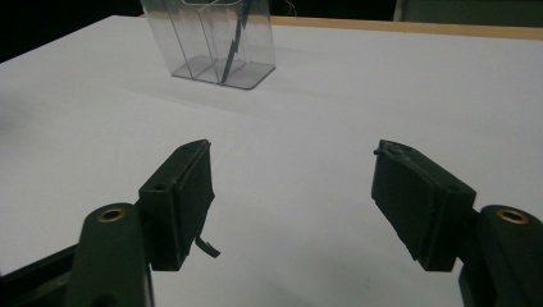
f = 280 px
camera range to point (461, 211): 2.4 inches
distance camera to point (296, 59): 13.2 inches
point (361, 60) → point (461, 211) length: 11.1 inches
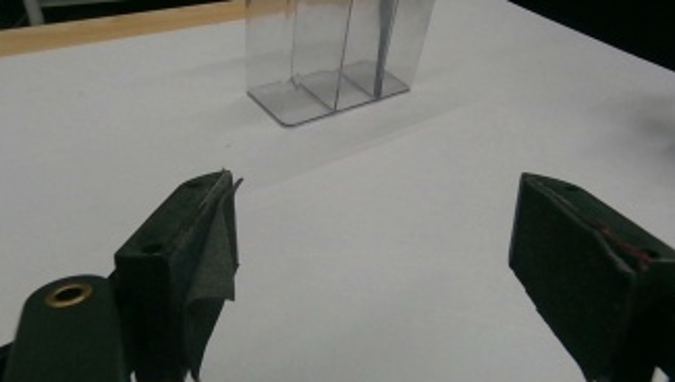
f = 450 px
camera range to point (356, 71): 12.6 inches
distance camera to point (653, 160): 13.7 inches
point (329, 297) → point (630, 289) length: 6.3 inches
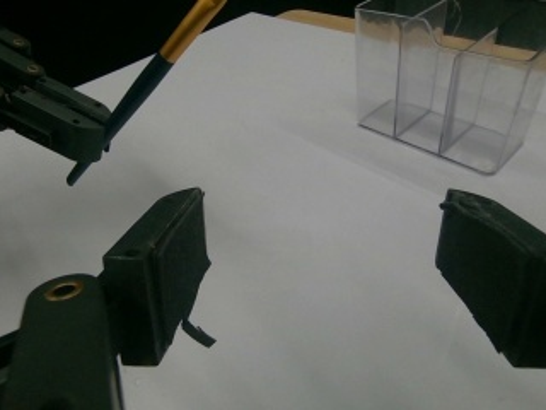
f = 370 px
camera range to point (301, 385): 7.1 inches
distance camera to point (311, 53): 18.6 inches
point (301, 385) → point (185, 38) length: 6.5 inches
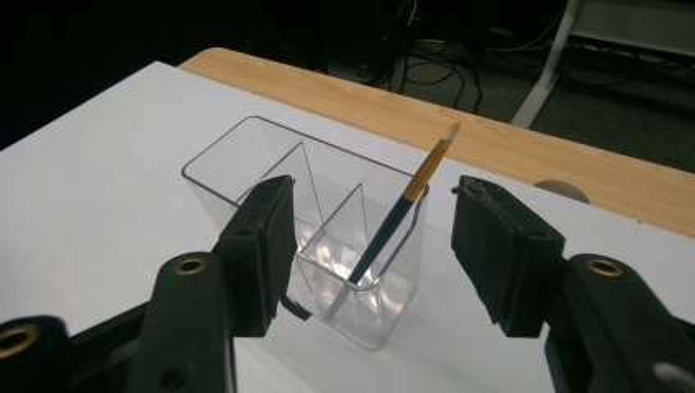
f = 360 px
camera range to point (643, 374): 1.8 inches
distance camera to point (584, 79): 59.8 inches
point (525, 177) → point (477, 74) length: 57.7 inches
